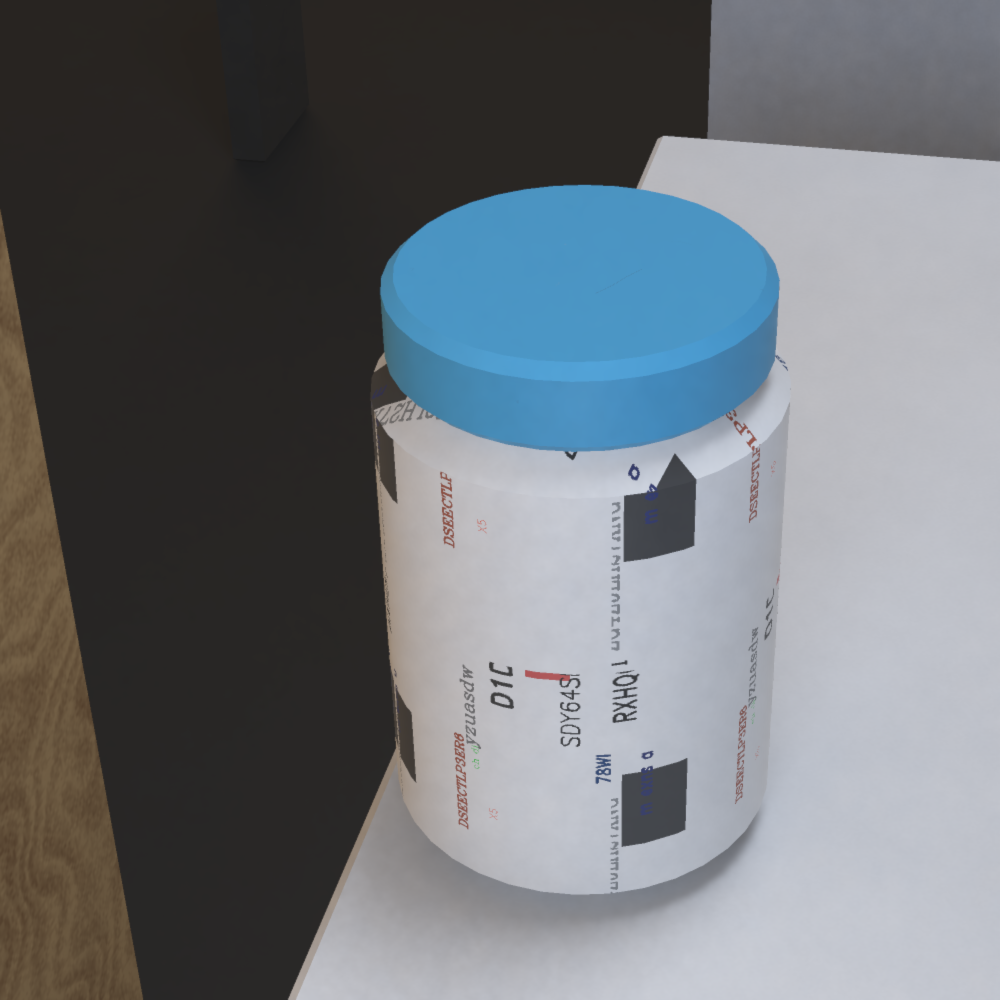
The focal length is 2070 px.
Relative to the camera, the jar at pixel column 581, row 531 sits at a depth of 302 millimeters.
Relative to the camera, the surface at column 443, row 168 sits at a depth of 2500 millimeters.
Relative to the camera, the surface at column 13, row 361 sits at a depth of 710 millimeters.
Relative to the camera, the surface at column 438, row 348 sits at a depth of 298 millimeters.
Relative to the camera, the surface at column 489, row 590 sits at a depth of 312 millimeters.
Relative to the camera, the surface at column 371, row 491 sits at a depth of 1929 millimeters.
